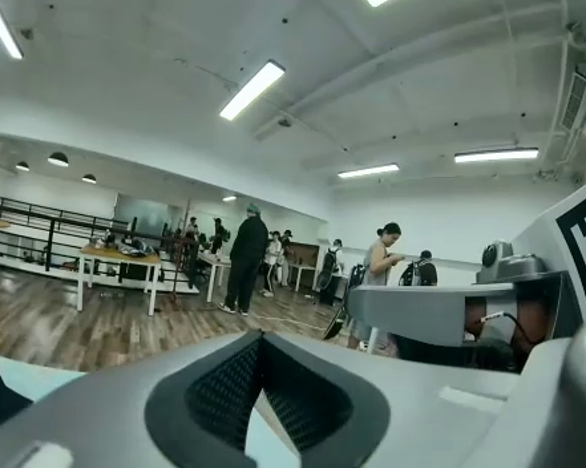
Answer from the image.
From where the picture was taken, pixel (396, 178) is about 4.39 meters away.
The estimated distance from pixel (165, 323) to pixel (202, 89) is 3.64 meters.
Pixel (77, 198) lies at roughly 4.35 meters from the camera.
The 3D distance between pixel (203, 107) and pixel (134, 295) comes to 3.58 meters.
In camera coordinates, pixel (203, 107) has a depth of 3.18 meters.
